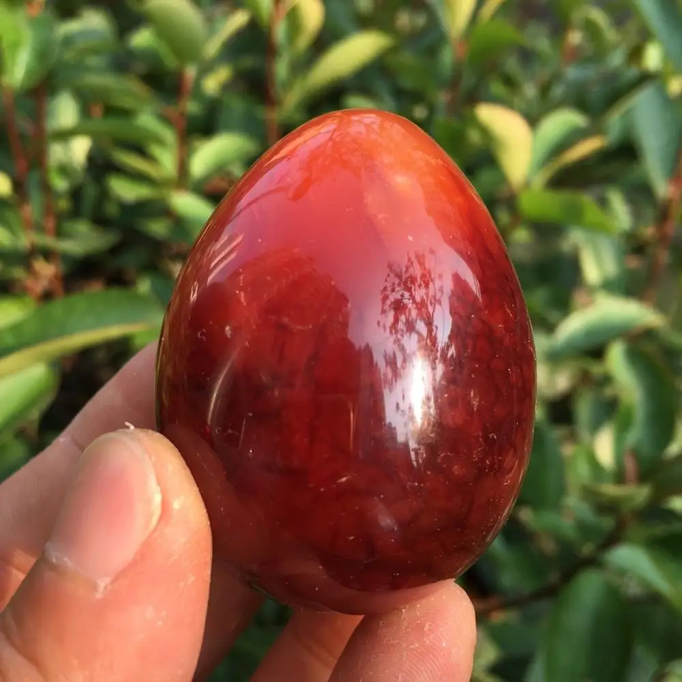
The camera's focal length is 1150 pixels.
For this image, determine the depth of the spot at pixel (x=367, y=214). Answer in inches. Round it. It's 5 in away.
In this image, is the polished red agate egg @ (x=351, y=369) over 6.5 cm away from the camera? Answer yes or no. yes
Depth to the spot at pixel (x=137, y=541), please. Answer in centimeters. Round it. 13 cm or so.
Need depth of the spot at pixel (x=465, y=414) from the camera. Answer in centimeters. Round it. It's about 13 cm away.
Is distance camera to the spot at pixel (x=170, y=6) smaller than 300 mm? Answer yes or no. yes
